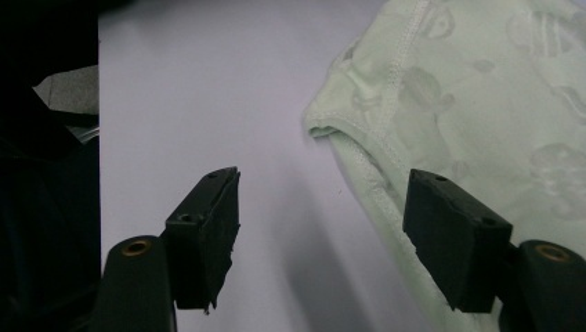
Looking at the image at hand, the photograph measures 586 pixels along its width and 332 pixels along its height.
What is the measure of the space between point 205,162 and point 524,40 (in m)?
0.165

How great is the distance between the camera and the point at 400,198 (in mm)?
123

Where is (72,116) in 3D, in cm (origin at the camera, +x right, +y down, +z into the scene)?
(-95.2, -21.2, 129.0)

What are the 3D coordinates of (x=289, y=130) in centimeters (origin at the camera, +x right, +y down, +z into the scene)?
(-0.2, -1.8, 15.5)

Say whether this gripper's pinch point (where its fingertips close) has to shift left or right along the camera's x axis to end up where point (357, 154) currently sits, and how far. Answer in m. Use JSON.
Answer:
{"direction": "right", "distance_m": 0.020}

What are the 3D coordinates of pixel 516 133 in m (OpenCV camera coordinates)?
(0.092, -0.013, 0.123)

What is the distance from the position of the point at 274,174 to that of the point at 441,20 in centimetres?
12.0

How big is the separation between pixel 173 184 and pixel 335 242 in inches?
3.52

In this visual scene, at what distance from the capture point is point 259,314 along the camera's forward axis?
118mm

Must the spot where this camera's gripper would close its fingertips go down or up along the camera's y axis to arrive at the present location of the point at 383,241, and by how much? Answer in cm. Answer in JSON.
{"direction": "down", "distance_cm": 2.3}

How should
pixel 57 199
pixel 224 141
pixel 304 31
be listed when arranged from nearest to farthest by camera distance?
1. pixel 224 141
2. pixel 304 31
3. pixel 57 199

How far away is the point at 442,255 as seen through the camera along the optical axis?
2.91 inches

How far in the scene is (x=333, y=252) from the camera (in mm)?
122

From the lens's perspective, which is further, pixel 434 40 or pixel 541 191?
pixel 434 40

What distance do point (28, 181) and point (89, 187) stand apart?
0.060 m

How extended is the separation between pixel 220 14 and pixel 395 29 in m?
0.126

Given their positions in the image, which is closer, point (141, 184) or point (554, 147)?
point (554, 147)

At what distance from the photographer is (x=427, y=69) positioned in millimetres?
147

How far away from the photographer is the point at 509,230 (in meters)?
0.061

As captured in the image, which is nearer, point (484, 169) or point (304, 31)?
point (484, 169)

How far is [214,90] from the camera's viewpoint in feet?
0.595

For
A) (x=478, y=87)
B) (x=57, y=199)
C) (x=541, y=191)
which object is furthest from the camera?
(x=57, y=199)

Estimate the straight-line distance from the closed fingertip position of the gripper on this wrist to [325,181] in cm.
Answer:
2.6

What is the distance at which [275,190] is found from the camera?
0.463 ft

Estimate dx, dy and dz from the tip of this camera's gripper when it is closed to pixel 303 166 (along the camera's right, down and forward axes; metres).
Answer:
(-0.004, -0.006, 0.031)

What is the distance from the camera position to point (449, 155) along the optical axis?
0.409ft

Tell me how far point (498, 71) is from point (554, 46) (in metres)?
0.025
